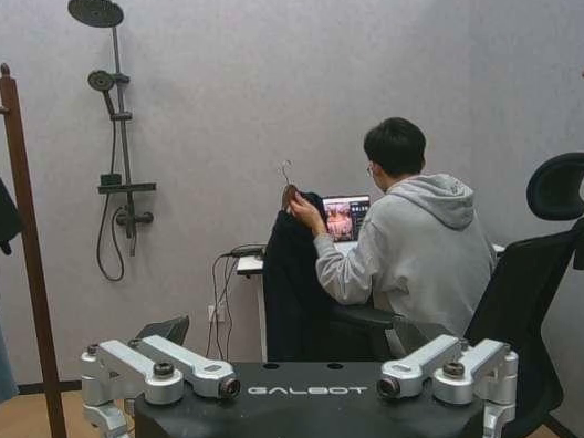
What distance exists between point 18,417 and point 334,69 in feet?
7.759

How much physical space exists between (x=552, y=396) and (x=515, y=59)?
52.80 inches

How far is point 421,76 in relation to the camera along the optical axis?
224.7 cm

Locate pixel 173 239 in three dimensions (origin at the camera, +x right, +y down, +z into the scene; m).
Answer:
(-0.624, 0.108, 2.251)

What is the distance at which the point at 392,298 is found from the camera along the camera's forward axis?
1.275m

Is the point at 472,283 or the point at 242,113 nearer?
the point at 472,283

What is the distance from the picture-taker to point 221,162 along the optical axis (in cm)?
222.8

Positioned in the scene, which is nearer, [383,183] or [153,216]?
[383,183]

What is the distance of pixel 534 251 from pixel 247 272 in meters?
1.077

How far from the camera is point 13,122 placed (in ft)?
4.455

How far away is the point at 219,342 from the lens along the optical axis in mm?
2314

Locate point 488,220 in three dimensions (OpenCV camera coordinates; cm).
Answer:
(95.1, 0.8, 213.9)

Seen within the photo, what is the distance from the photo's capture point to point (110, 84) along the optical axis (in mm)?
1985

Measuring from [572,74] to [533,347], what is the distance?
3.125ft

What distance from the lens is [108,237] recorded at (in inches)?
87.60

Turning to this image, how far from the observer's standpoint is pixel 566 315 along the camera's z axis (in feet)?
5.397

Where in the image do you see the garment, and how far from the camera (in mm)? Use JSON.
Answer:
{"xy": [293, 290], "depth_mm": 1362}

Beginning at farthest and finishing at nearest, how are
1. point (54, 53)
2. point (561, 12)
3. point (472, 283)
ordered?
point (54, 53)
point (561, 12)
point (472, 283)
